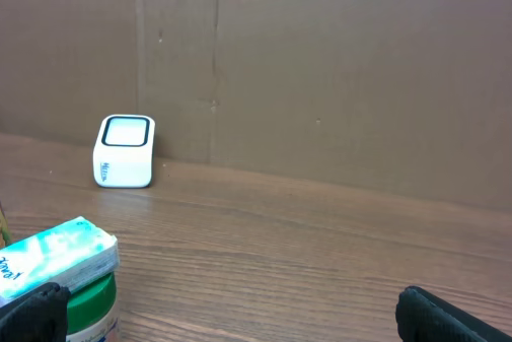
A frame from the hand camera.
What is the remaining forward travel for the fingers to reach the teal Kleenex tissue pack?
A. 19 cm
B. 10 cm
Answer: B. 10 cm
Give me the side offset to the teal Kleenex tissue pack, measured from the fingertips.
A. right: 12 cm
B. left: 12 cm
Answer: B. left: 12 cm
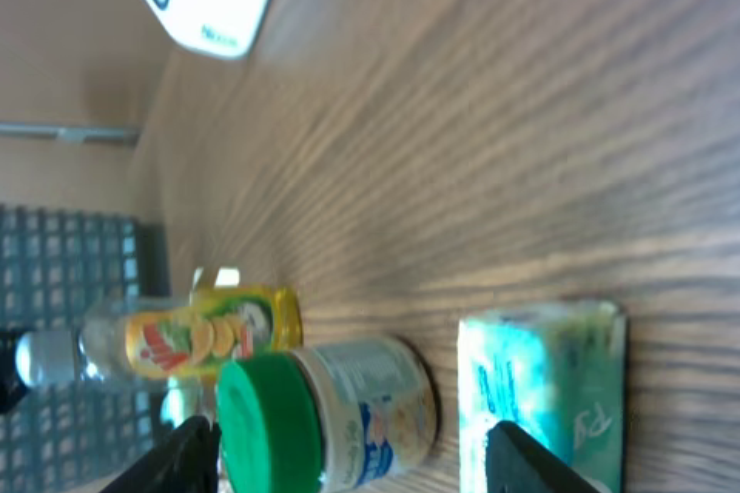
What is the remaining forward travel for the fingers to reach the teal packet?
A. 4 cm
B. 2 cm
C. 1 cm
Answer: A. 4 cm
Give me the side offset to the teal packet, measured from the fingertips.
A. left: 5 cm
B. right: 5 cm
Answer: B. right: 5 cm
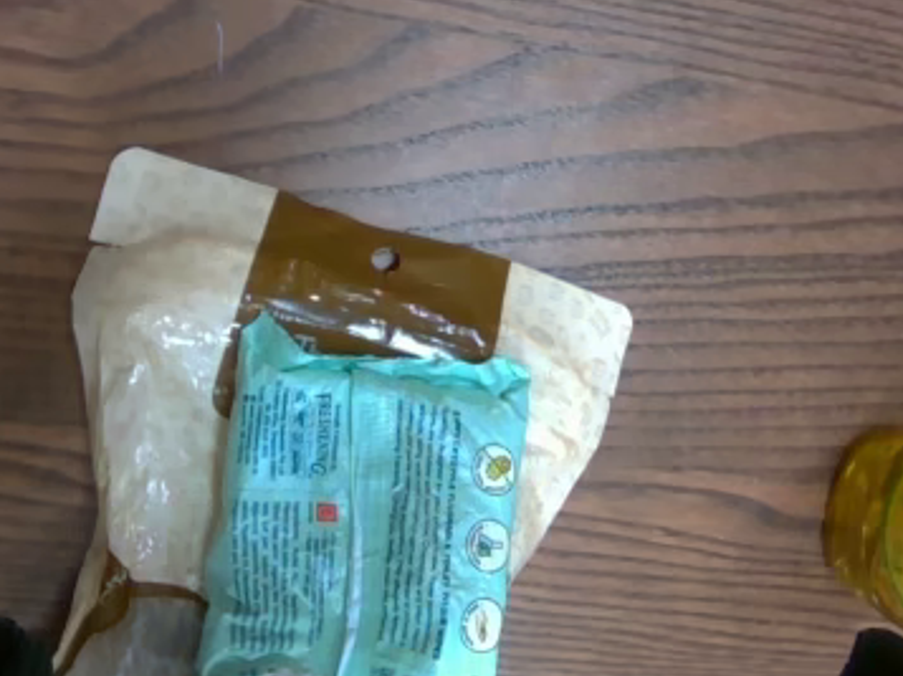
What is the remaining forward travel for the fingers to reach the teal pouch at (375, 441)?
A. 5 cm
B. 7 cm
C. 10 cm
D. 4 cm
Answer: C. 10 cm
